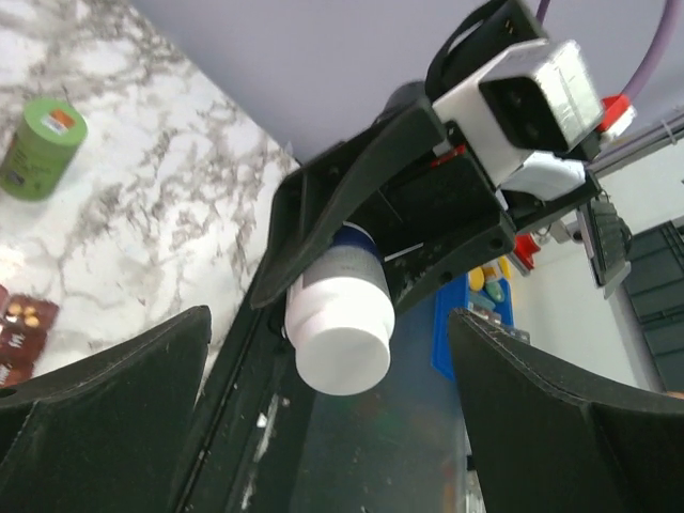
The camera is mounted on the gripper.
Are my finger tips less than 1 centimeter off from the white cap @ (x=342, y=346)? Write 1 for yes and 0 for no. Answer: 0
